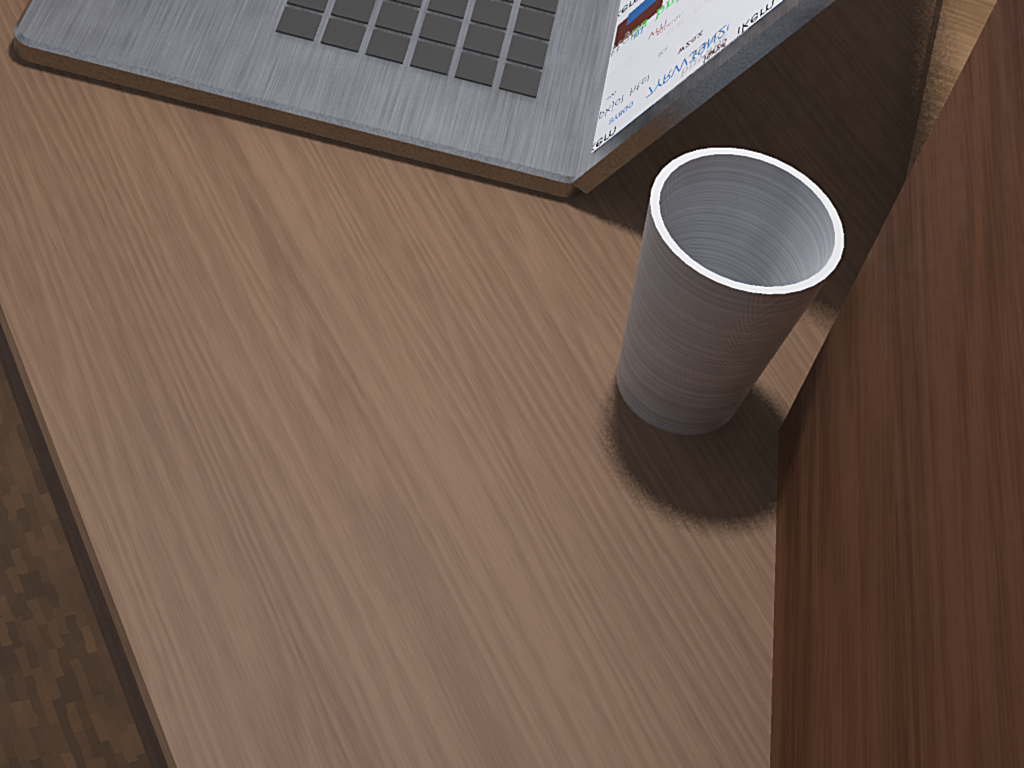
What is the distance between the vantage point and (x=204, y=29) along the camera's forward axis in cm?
72.2

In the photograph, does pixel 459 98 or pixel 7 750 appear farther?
pixel 7 750

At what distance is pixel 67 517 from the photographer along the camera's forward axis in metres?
0.595

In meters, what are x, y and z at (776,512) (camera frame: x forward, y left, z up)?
(0.637, -0.095, -0.046)

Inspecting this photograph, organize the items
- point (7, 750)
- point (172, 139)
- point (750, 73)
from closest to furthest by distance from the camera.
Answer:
point (172, 139) < point (750, 73) < point (7, 750)

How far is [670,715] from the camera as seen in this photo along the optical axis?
0.577 m

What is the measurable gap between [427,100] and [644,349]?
0.532 ft

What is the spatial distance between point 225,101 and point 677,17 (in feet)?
0.604

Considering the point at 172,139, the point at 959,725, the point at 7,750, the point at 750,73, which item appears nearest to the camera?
the point at 959,725

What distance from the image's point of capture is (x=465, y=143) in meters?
0.709

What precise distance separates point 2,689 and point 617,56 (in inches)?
38.33

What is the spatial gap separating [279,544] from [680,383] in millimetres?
152

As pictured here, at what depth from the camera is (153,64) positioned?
704 millimetres

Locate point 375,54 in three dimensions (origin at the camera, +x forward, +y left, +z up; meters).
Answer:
(0.731, 0.056, 0.136)

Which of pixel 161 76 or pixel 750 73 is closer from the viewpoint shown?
pixel 161 76

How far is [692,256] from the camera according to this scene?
64.8 cm

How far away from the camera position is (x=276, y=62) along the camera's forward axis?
718 millimetres

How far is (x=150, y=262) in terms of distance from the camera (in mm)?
655

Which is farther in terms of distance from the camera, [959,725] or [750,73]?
[750,73]

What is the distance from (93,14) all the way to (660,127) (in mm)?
235

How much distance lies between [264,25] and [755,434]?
265mm

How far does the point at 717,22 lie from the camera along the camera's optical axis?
2.212 ft

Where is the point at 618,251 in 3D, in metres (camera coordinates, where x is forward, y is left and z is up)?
(0.705, -0.042, 0.053)
